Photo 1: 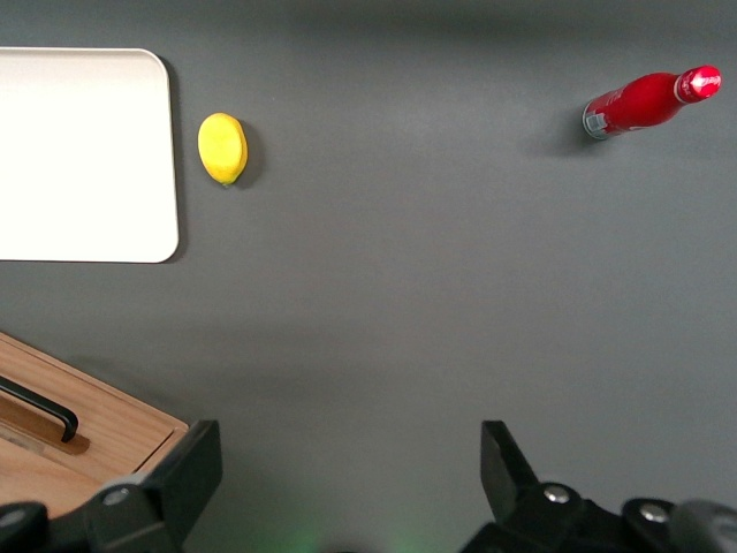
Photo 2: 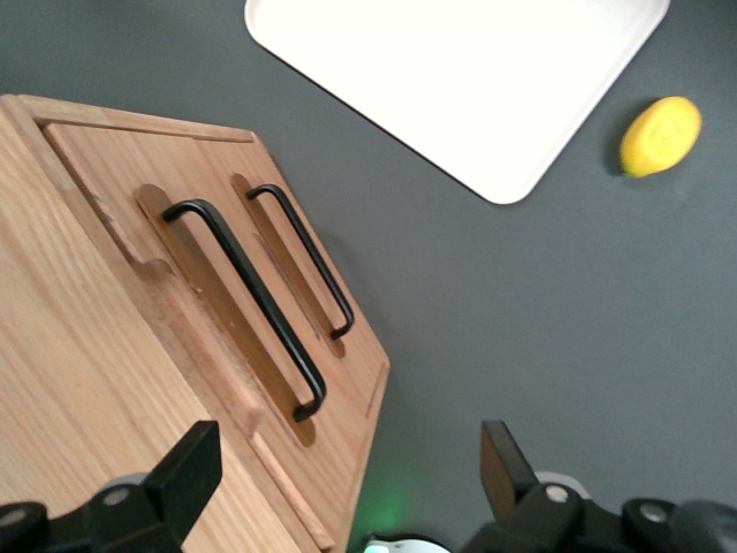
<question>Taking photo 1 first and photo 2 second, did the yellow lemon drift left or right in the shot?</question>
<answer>right</answer>
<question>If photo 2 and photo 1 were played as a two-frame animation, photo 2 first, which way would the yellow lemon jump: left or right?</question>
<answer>left</answer>
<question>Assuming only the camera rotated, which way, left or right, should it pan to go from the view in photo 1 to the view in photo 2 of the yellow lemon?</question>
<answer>left</answer>
